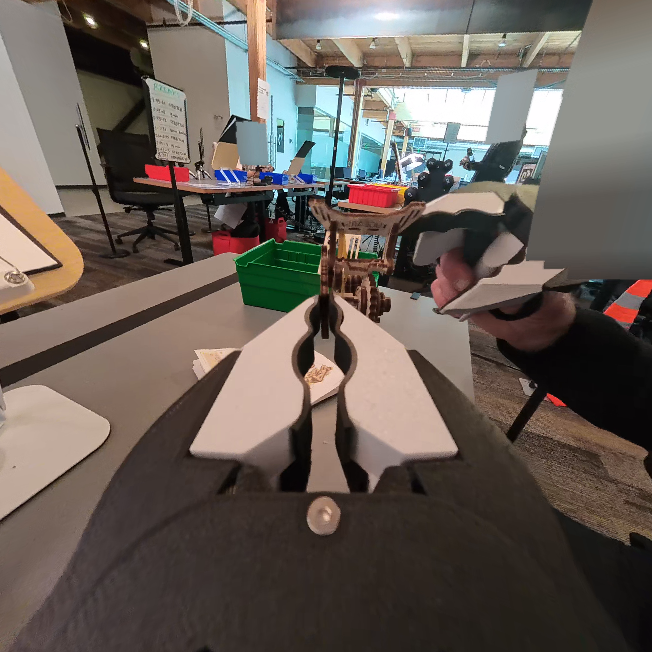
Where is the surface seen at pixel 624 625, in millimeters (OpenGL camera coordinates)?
(228, -228, -209)

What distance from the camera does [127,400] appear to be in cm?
34.6

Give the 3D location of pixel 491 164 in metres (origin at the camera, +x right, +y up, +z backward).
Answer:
(1.287, 1.256, -2.123)

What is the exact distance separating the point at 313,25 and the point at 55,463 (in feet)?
16.65

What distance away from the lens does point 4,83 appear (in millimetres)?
2960

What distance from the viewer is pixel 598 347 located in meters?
0.26

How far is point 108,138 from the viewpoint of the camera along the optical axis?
2625mm

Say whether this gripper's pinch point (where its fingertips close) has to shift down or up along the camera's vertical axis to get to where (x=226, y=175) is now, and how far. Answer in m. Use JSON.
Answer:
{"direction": "up", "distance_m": 1.416}

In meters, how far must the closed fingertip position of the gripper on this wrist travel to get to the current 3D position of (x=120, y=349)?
0.43

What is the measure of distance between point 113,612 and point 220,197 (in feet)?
8.83

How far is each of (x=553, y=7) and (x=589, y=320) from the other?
14.381 ft

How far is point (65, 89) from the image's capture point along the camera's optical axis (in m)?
4.71

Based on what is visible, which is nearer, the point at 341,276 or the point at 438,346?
the point at 341,276

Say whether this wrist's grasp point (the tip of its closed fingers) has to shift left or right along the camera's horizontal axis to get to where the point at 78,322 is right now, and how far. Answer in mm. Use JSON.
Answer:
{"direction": "left", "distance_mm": 439}

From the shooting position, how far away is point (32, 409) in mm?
318

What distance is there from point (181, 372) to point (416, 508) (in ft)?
1.37

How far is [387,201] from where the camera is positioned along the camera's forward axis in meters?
1.68

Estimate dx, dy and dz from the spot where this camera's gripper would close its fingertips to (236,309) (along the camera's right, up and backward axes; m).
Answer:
(-0.189, 0.019, -0.426)

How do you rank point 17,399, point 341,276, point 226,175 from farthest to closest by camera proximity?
point 226,175, point 17,399, point 341,276

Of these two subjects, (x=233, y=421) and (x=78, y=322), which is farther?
(x=78, y=322)

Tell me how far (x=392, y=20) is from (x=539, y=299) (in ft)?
15.11

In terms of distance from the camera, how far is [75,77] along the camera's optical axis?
4753mm

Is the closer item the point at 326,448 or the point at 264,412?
the point at 264,412

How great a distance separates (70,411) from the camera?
0.32m

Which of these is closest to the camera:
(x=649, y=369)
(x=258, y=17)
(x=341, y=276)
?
(x=341, y=276)

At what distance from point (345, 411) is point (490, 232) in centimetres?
21.5

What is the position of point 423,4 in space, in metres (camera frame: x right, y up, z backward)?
(1.067, 3.505, -2.980)
